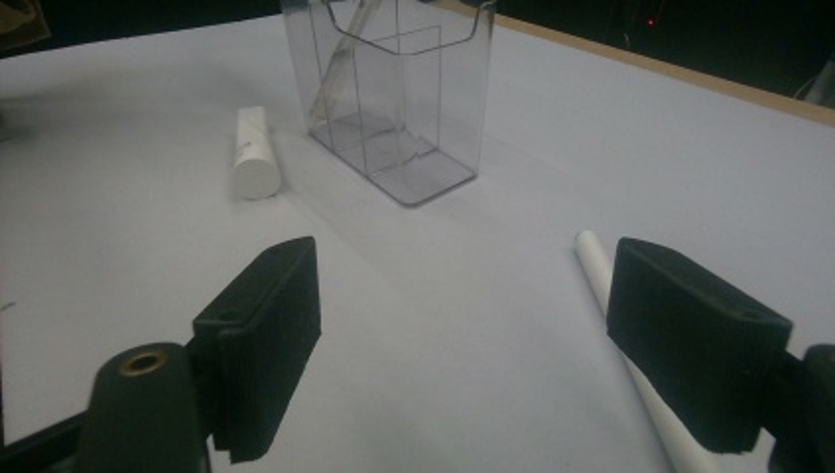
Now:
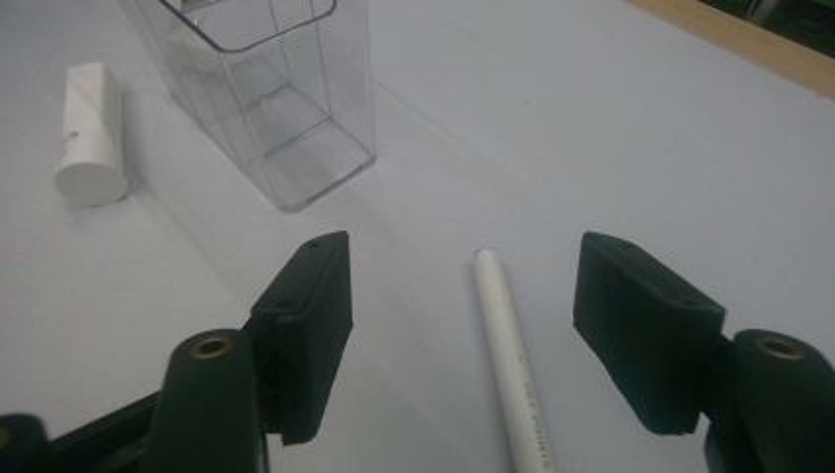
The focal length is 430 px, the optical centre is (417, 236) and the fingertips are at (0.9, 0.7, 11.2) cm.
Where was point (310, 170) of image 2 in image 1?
[424, 181]
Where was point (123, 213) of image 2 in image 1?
[273, 206]
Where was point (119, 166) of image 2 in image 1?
[276, 168]
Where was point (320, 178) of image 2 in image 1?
[433, 186]
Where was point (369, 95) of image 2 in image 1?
[479, 125]
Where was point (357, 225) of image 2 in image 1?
[466, 219]
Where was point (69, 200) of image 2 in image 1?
[233, 194]
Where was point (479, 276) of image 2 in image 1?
[583, 252]
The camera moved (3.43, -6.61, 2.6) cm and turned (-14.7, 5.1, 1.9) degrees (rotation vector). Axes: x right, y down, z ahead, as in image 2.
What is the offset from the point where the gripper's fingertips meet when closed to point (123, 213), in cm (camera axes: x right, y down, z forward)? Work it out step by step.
Same point in image 1: (273, 206)
Lens distortion: small
Corrected for the turn = (273, 206) rotated by (14.7, -5.1, -1.9) degrees = (217, 93)
Shift in y = 93 - 213 = -120 px
Pixels from centre = 93 - 236 = -143 px
Depth = (focal length * move down - pixels from centre * move ahead) / shift = (430 * (-6.61) - (-143) * 2.6) / (-120) = (-2842.3 - (-371.8)) / (-120) = -2470.5 / (-120) = 20.6 cm
Right of the camera ≈ -14.3 cm
Down from the camera ≈ -1.1 cm
From the fingertips = (right, down, depth) - fingertips = (-14.3, -1.1, 20.6) - (0.9, 0.7, 11.2) = (-15.2, -1.8, 9.4) cm
Would the fingertips close on that exact spot? no
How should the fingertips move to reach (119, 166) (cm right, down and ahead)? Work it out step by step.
Same point in image 1: (276, 168)
Lens distortion: small
Corrected for the turn = (276, 168) rotated by (14.7, -5.1, -1.9) degrees = (214, 49)
Shift in y = 49 - 166 = -117 px
Pixels from centre = 49 - 236 = -187 px
Depth = (focal length * move down - pixels from centre * move ahead) / shift = (430 * (-6.61) - (-187) * 2.6) / (-117) = (-2842.3 - (-486.2)) / (-117) = -2356.1 / (-117) = 20.1 cm
Right of the camera ≈ -14.1 cm
Down from the camera ≈ -3.3 cm
From the fingertips = (right, down, depth) - fingertips = (-14.1, -3.3, 20.1) - (0.9, 0.7, 11.2) = (-15.0, -4.0, 8.9) cm
Would the fingertips close on that exact spot? no
